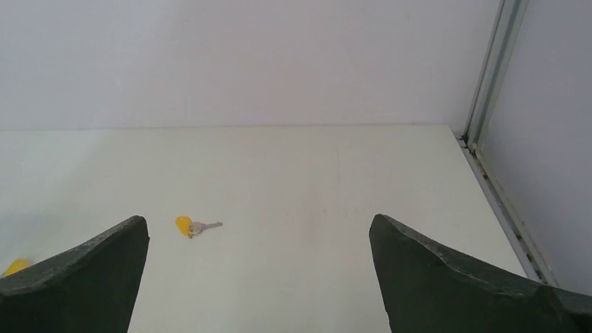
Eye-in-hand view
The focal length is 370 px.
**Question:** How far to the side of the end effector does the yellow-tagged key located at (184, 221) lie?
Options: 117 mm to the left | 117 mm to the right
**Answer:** 117 mm to the left

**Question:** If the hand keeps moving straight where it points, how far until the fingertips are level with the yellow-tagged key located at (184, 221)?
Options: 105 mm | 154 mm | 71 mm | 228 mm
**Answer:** 228 mm

